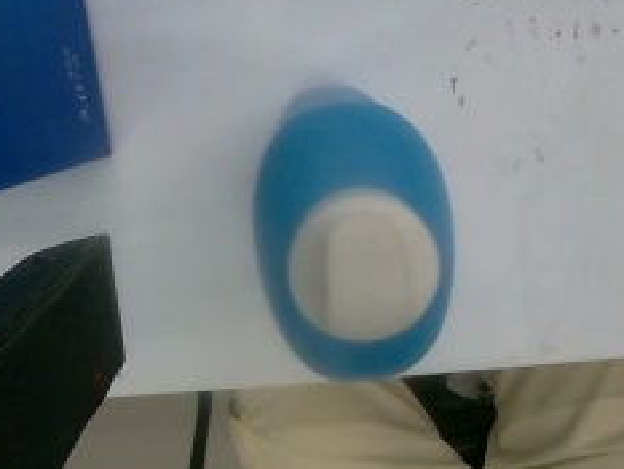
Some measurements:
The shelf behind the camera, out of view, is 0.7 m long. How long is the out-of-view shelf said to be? 0.7 m
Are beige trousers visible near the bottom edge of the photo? Yes, beige trousers can be seen at the bottom.
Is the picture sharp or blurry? Somewhat blurry
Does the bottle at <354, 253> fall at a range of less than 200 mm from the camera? Yes.
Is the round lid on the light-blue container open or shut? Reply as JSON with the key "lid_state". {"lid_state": "shut"}
